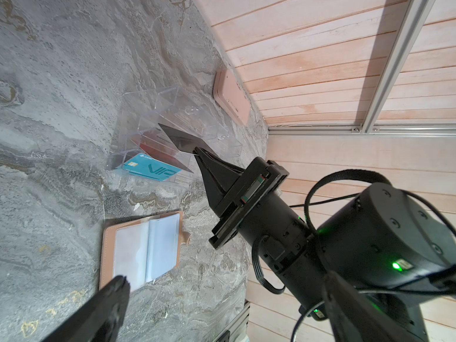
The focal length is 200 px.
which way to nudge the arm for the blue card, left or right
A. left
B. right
A
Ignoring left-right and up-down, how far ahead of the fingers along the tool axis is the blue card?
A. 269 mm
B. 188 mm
B
